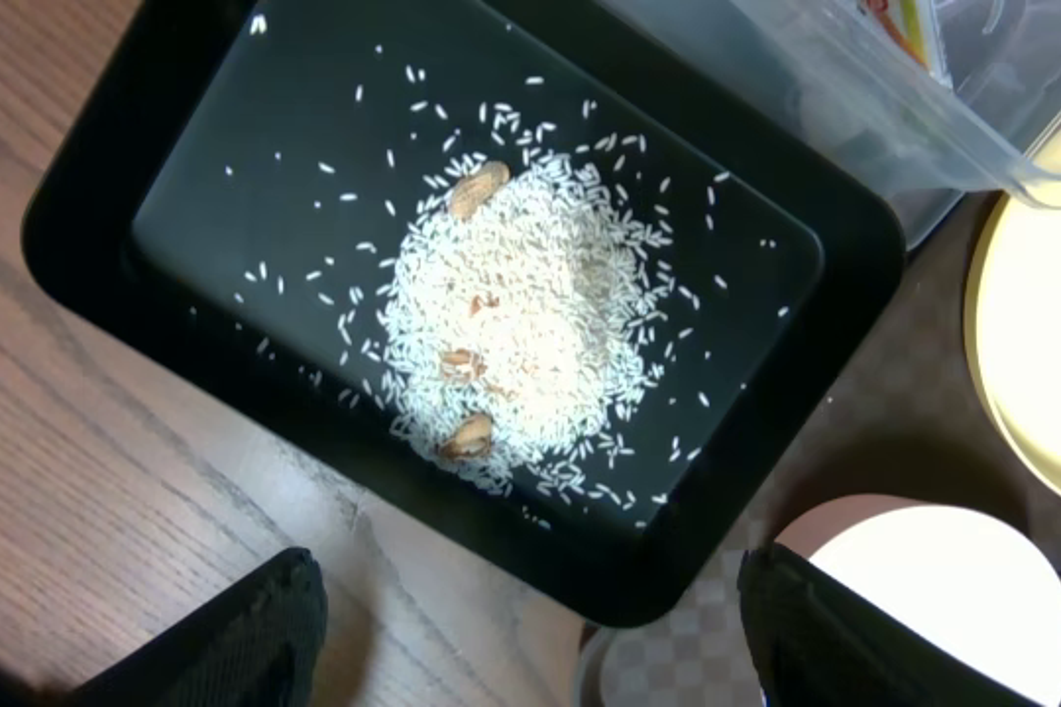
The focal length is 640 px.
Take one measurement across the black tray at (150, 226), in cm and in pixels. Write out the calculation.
True size ≈ 26.9 cm
Edges: (128, 33), (793, 434)
Apparent size = √((793 − 128)² + (434 − 33)²) = 777 px
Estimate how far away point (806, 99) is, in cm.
23.9
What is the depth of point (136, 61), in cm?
21.4
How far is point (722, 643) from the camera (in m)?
0.29
